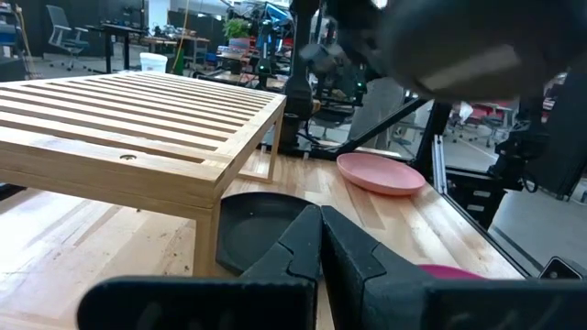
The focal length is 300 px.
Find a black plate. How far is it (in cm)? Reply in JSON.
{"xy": [258, 214], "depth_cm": 45.9}
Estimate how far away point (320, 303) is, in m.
0.317
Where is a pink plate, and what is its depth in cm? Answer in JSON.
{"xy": [380, 174], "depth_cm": 72.2}
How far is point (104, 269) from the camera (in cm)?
31.0
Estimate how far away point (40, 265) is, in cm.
30.0
